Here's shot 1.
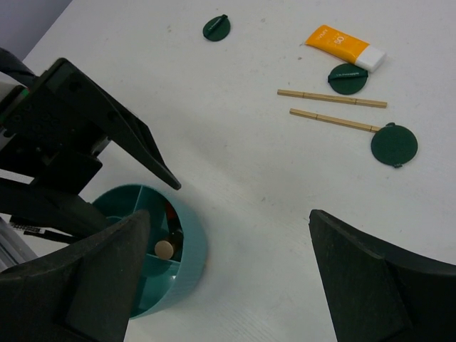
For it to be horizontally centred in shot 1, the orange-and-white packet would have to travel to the left.
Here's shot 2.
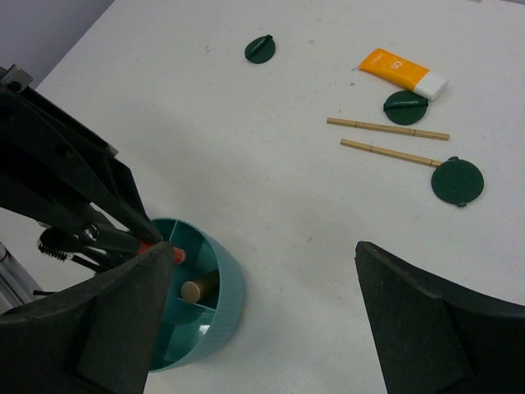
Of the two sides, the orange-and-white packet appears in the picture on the right.
